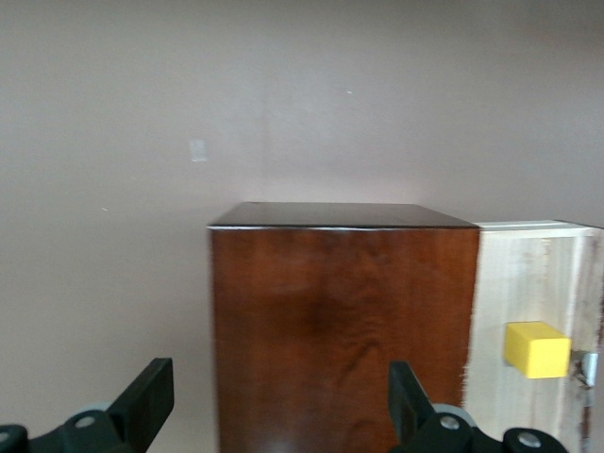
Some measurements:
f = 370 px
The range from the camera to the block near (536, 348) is 0.414 metres.
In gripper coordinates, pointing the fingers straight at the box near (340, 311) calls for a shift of 0.044 metres right and 0.032 metres down.
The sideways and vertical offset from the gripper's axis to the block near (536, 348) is 0.274 metres right and 0.094 metres down.
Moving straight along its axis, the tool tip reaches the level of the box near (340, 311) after 0.185 metres.
